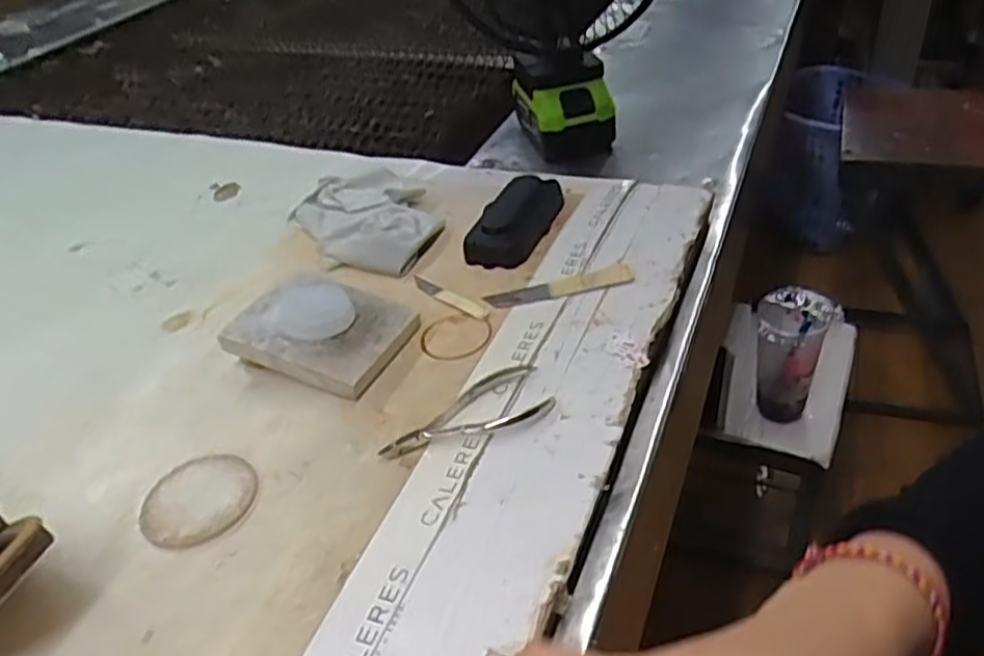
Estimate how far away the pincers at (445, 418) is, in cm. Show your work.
Edges: (387, 459), (553, 397)
True size parallel to the image plane: about 10.3 cm
Apparent size = sqrt((553 - 387)^2 + (459 - 397)^2) = 177 px
Focal length: about 730 px
Depth = focal length * true size / apparent size = 730 * 10.3 / 177 = 42.5 cm
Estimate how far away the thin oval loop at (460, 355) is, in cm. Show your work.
Edges: (419, 336), (493, 336)
True size parallel to the image plane: about 5.0 cm
Apparent size = 493 - 419 = 74 px
Depth = focal length * true size / apparent size = 730 * 5.0 / 74 = 49.3 cm
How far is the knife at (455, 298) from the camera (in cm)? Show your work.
Edges: (414, 281), (488, 316)
True size parallel to the image plane: about 5.9 cm
Apparent size = sqrt((488 - 414)^2 + (316 - 281)^2) = 82 px
Depth = focal length * true size / apparent size = 730 * 5.9 / 82 = 52.5 cm
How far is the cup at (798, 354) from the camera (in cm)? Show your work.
Edges: (818, 292), (763, 417)
True size parallel to the image plane: about 17.5 cm
Apparent size = sqrt((818 - 763)^2 + (417 - 292)^2) = 137 px
Depth = focal length * true size / apparent size = 730 * 17.5 / 137 = 93.2 cm
